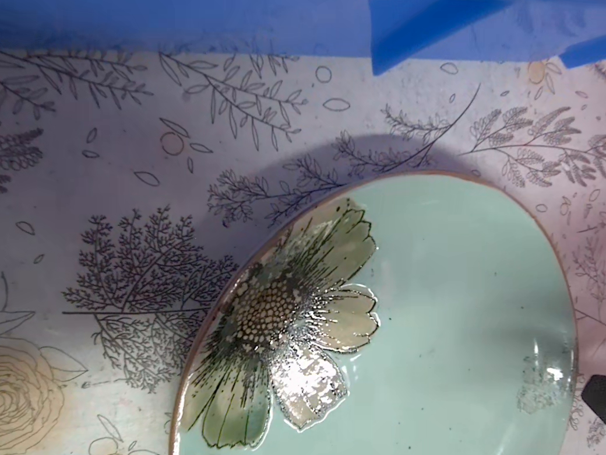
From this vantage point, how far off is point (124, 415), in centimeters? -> ~14.3cm
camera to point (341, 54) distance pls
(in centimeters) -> ~15.8cm
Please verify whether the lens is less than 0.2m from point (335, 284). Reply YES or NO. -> YES
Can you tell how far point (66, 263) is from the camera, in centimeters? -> ~13.5cm
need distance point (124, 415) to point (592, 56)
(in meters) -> ~0.230m
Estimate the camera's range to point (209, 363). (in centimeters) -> ~13.2cm
